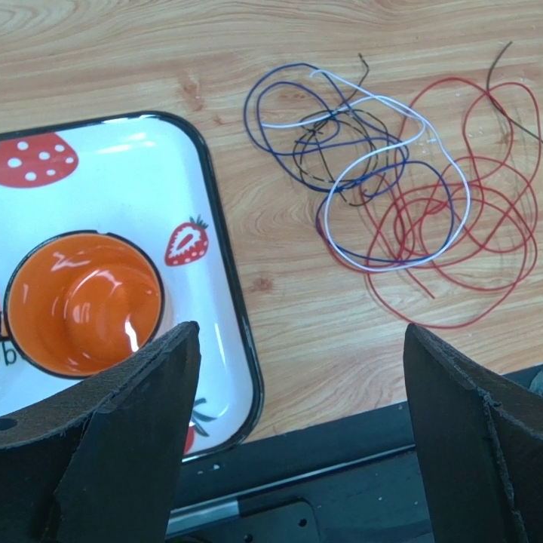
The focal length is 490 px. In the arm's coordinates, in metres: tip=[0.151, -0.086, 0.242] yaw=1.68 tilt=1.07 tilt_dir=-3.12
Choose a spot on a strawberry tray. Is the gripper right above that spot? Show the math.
Strawberry tray: at (154, 147)
Going straight down, the gripper lands at: (259, 355)
Offset right in the picture ≈ -0.087 m
Offset up in the picture ≈ 0.161 m
Picture right, in the arm's axes = (cos(yaw), sin(yaw)) = (cos(1.68), sin(1.68)) = (-0.109, 0.994)
Picture up, in the arm's axes = (-sin(yaw), cos(yaw)) = (-0.994, -0.109)
Move = offset right * picture right + offset up * picture up = -0.087 * (-0.109, 0.994) + 0.161 * (-0.994, -0.109) = (-0.151, -0.104) m
Target = tip + move = (0.151, -0.086) + (-0.151, -0.104) = (0.000, -0.190) m
Distance to move = sqrt((-0.151)^2 + (-0.104)^2) = 0.183 m
Lined up (within 0.02 m)? 0.183 >= 0.02, so no
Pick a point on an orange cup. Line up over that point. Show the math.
Orange cup: at (81, 300)
Going straight down, the gripper lands at: (259, 355)
Offset right in the picture ≈ -0.129 m
Offset up in the picture ≈ 0.036 m
Picture right, in the arm's axes = (cos(yaw), sin(yaw)) = (cos(1.68), sin(1.68)) = (-0.109, 0.994)
Picture up, in the arm's axes = (-sin(yaw), cos(yaw)) = (-0.994, -0.109)
Move = offset right * picture right + offset up * picture up = -0.129 * (-0.109, 0.994) + 0.036 * (-0.994, -0.109) = (-0.022, -0.132) m
Target = tip + move = (0.151, -0.086) + (-0.022, -0.132) = (0.129, -0.218) m
Distance to move = sqrt((-0.022)^2 + (-0.132)^2) = 0.134 m
Lined up already (within 0.02 m)? 0.134 >= 0.02, so no
